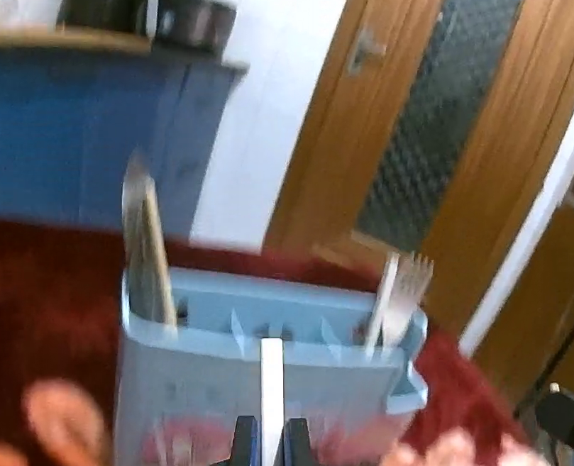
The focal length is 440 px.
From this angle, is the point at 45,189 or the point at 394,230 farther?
the point at 394,230

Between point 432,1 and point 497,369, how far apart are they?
4.071 ft

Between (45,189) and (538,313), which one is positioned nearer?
(45,189)

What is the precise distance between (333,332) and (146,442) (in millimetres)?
139

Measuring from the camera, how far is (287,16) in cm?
144.0

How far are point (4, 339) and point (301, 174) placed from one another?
138.1 cm

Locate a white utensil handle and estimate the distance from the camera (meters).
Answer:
(273, 391), 0.120 meters

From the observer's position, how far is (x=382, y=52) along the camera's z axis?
1.407 m

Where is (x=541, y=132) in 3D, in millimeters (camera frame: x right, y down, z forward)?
(880, -391, 1332)

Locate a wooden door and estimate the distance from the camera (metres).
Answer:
(442, 86), 1.395 metres

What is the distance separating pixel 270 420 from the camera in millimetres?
113

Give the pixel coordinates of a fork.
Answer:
(404, 292)

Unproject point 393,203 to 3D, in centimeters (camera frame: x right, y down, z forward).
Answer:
(38.2, -11.2, 155.6)

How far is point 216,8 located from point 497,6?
93.8 centimetres

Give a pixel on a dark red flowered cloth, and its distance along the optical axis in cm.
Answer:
(2, 328), 28.1 cm

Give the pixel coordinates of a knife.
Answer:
[142,250]

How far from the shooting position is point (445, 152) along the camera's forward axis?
146.0 centimetres

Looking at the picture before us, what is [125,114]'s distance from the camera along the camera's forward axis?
0.978m

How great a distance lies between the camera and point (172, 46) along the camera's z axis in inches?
50.32

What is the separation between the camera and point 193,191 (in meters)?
1.617

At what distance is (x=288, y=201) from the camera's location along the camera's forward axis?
1.638 meters

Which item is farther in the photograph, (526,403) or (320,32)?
(320,32)

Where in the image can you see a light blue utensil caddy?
[215,391]
